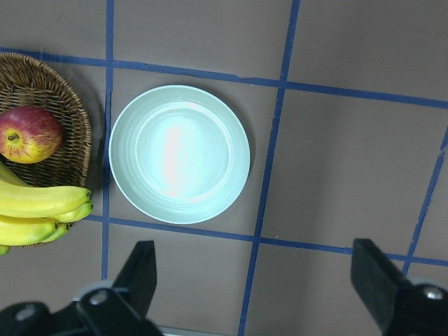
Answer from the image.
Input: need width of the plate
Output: 19.7 centimetres
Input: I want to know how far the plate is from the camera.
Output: 47.1 centimetres
